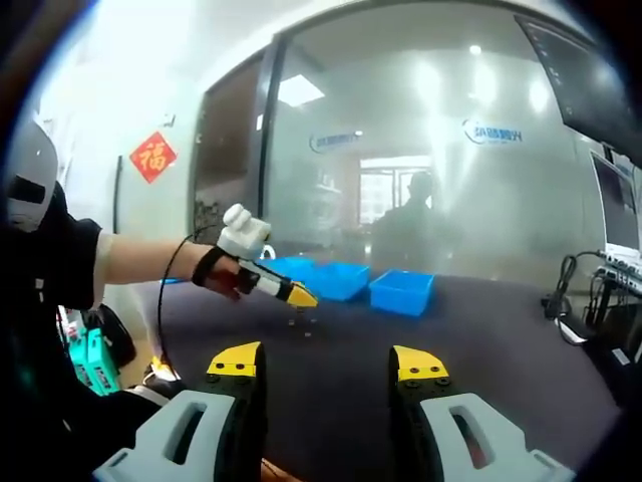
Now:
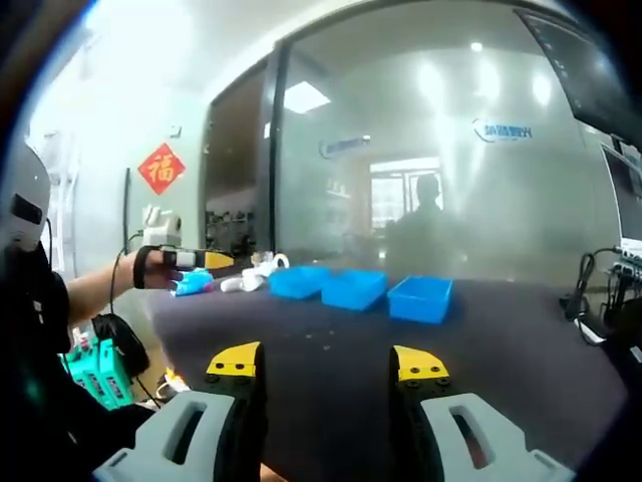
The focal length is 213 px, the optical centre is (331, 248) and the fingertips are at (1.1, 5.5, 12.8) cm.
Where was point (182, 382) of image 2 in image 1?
[169, 371]
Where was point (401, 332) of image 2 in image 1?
[382, 323]
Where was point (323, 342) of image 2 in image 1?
[304, 329]
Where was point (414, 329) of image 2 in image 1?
[395, 320]
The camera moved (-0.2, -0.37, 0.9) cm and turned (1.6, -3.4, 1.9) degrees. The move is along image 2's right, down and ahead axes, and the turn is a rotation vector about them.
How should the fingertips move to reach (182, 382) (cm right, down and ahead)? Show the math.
In image 1: (169, 371)
Lens distortion: too large to triangulate
Depth by eye ≈ 17.8 cm
Right of the camera ≈ -18.9 cm
Down from the camera ≈ 16.9 cm
From the fingertips = (right, down, depth) − fingertips = (-18.9, 16.9, 17.8) − (1.1, 5.5, 12.8) = (-20.0, 11.4, 5.0) cm
Between the fingers? no
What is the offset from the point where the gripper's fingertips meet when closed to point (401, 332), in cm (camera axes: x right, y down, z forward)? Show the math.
In image 1: (382, 323)
Lens distortion: small
With the camera's turn undone = (382, 323) rotated by (-1.6, 3.4, -1.9) degrees = (399, 329)
Disparity in y = 329 − 332 = -3 px, too small to triangulate
Depth by eye ≈ 33.1 cm
Right of the camera ≈ 11.9 cm
Down from the camera ≈ 14.5 cm
From the fingertips = (right, down, depth) − fingertips = (11.9, 14.5, 33.1) − (1.1, 5.5, 12.8) = (10.8, 9.0, 20.3) cm
Between the fingers? no
